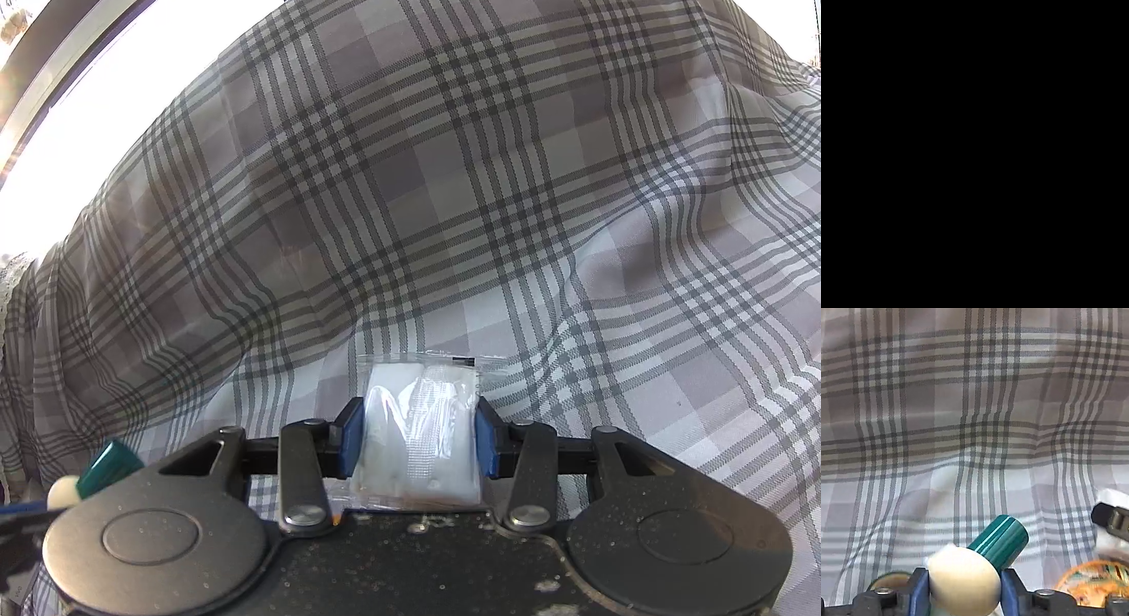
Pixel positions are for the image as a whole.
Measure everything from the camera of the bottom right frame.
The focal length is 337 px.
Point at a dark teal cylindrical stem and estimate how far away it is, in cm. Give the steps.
Position in the image: (996, 543)
Opposite edges: (985, 527), (1016, 556)
Size in the image = sqrt((1016 - 985)**2 + (556 - 527)**2) = 42 px
Real size ~ 2.1 cm
Distance from the camera = focal length * real size / size in the image = 337 * 2.1 / 42 = 16.9 cm
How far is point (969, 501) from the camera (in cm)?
29.9
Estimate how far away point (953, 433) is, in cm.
30.8
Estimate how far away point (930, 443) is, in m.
0.31
